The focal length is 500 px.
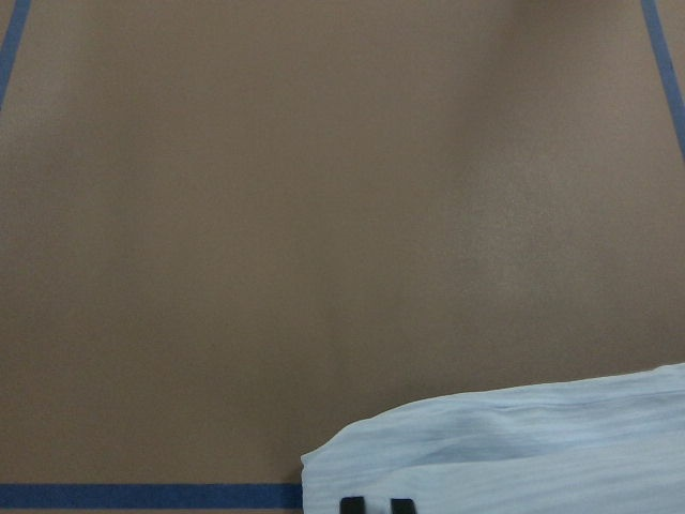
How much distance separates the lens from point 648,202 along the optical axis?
274 millimetres

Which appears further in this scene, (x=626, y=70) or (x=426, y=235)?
(x=626, y=70)

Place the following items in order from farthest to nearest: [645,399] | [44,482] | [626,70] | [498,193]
[626,70]
[498,193]
[645,399]
[44,482]

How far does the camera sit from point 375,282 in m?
0.253

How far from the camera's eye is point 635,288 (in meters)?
0.257

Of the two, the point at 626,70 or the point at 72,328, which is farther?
the point at 626,70

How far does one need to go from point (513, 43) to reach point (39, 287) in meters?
0.302

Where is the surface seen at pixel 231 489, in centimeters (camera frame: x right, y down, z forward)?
(-4.9, 10.0, 21.7)

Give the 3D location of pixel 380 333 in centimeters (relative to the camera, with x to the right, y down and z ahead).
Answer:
(1.8, 3.6, 24.4)

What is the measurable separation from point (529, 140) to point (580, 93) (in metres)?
0.049

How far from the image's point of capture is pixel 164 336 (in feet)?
0.783

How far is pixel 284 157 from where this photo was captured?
27.5cm

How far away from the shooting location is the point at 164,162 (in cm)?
27.1

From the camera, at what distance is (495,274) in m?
0.257

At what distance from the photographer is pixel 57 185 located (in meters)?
0.264

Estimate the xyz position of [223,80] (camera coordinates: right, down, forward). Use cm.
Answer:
(-7.0, -10.5, 29.1)

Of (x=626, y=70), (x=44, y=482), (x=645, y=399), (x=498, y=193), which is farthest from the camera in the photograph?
(x=626, y=70)

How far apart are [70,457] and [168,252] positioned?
0.103 metres

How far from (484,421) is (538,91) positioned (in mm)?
196

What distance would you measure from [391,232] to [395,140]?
0.186 ft

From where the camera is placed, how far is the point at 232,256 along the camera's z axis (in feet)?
0.834

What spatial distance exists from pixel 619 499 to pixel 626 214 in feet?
0.475
